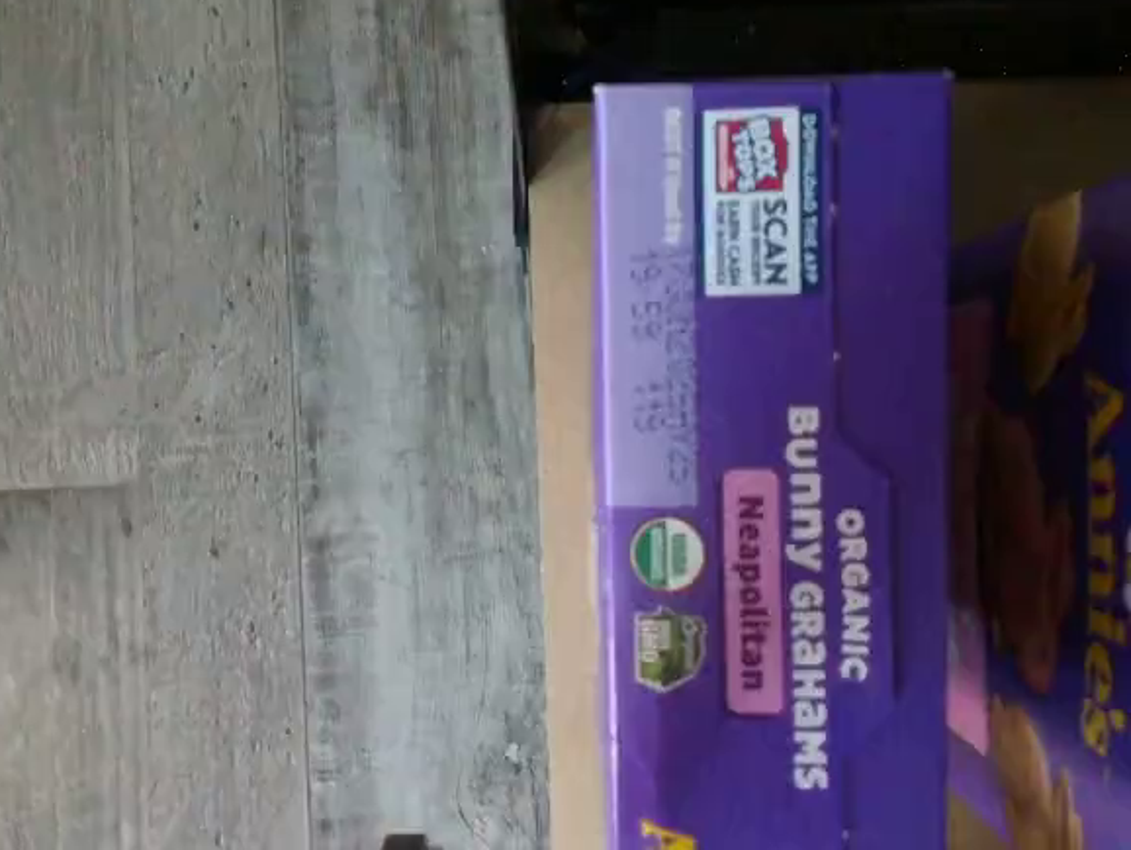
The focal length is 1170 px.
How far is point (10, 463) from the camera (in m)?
0.431
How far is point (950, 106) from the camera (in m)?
0.156
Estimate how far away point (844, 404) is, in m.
0.154
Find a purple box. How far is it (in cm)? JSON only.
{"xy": [771, 214], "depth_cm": 15.5}
